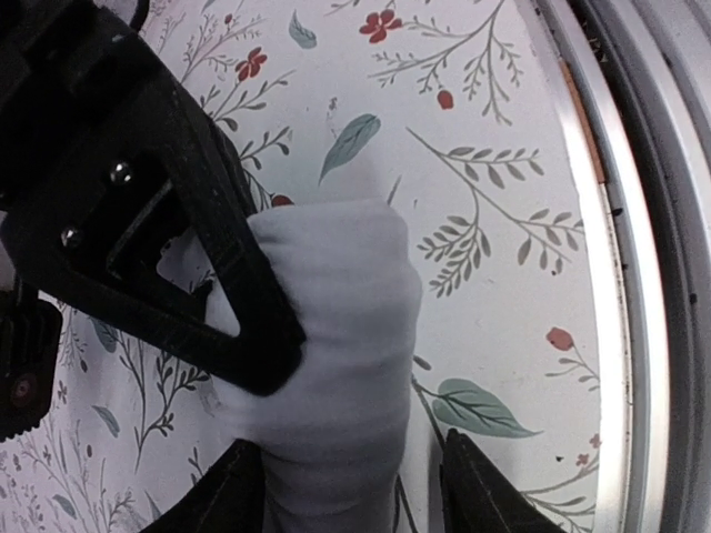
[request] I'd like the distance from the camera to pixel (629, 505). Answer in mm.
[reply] Approximately 93 mm.
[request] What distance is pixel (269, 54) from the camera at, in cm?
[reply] Approximately 15.5 cm.
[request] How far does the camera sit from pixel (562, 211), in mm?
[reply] Approximately 103 mm.
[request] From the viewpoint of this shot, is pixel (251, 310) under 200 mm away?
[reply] Yes.
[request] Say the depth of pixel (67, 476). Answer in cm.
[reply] Approximately 16.6 cm.
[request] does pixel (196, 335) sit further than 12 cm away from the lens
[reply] No.
